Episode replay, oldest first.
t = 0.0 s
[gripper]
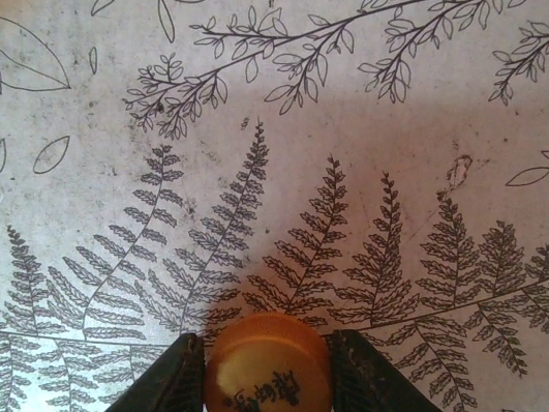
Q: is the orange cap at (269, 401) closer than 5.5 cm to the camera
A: No.
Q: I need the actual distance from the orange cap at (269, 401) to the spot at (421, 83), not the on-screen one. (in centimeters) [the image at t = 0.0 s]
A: 7.6 cm.
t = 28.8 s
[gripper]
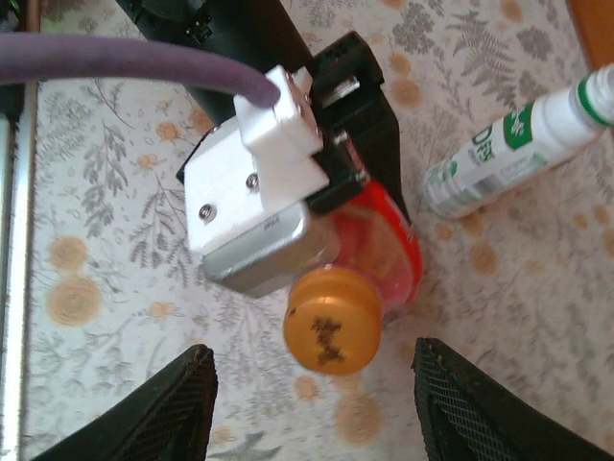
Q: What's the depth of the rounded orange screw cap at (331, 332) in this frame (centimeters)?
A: 11.0 cm.
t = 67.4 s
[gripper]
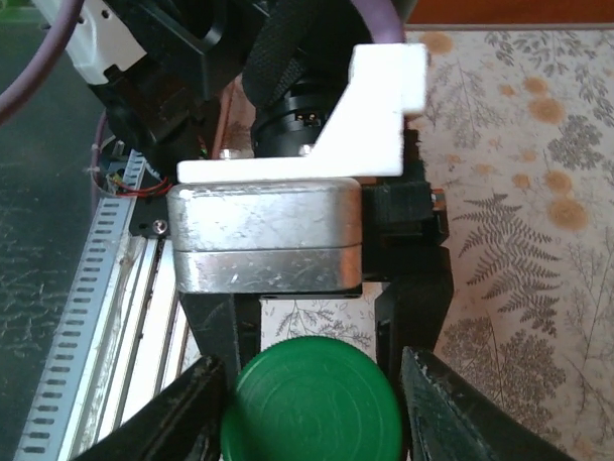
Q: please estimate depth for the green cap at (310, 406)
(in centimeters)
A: 8.1 cm.
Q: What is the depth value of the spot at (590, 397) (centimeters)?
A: 33.2 cm.
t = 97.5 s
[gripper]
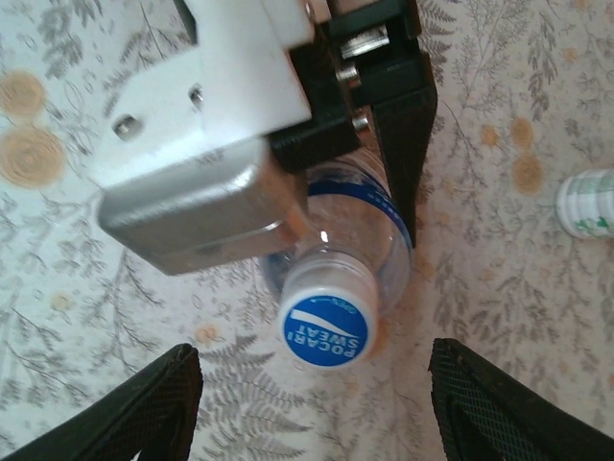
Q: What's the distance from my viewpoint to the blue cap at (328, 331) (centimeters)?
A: 10.8 cm.
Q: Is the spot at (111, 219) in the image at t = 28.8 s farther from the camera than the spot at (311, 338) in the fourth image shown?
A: Yes.
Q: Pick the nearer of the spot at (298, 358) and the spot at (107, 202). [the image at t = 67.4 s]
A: The spot at (298, 358).
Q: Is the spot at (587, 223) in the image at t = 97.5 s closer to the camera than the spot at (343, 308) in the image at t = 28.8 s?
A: No.
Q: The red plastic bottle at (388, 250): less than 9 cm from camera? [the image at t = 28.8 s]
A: No.
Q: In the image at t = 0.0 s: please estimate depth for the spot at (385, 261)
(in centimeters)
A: 9.3 cm.
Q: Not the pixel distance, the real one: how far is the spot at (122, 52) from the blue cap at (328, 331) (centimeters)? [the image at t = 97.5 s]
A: 25.1 cm.
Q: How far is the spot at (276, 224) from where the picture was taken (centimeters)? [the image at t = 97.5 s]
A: 7.7 cm.
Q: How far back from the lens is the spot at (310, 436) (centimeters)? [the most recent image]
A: 28.7 cm.
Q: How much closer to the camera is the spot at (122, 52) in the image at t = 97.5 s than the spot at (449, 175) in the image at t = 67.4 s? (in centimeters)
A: 18.9 cm.
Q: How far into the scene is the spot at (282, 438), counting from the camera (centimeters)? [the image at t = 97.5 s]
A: 28.1 cm.
